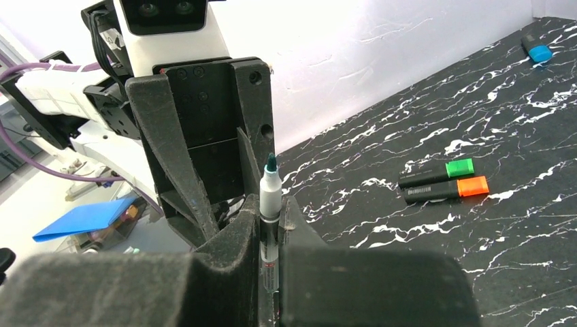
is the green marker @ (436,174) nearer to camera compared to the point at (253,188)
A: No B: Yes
A: No
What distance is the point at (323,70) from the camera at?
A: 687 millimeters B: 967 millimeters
A: 687 millimeters
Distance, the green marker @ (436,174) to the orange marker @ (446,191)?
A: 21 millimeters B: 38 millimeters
B: 38 millimeters
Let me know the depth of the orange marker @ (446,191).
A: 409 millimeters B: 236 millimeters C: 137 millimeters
A: 409 millimeters
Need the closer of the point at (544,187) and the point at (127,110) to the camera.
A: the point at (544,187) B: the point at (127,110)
B: the point at (127,110)
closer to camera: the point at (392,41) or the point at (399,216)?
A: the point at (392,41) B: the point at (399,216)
B: the point at (399,216)
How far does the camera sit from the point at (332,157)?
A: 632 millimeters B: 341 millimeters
A: 632 millimeters
